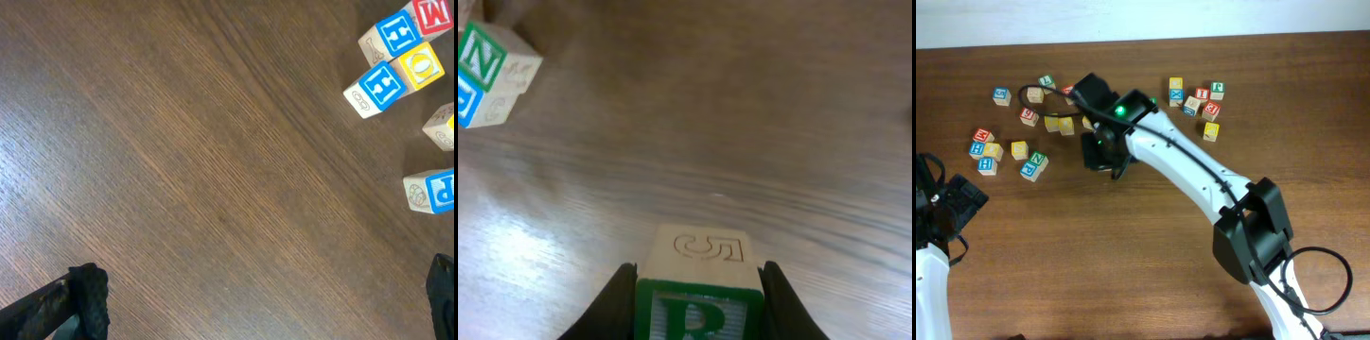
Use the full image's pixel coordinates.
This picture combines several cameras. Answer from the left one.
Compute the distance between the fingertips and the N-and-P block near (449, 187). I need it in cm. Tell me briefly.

It measures 21.2 centimetres.

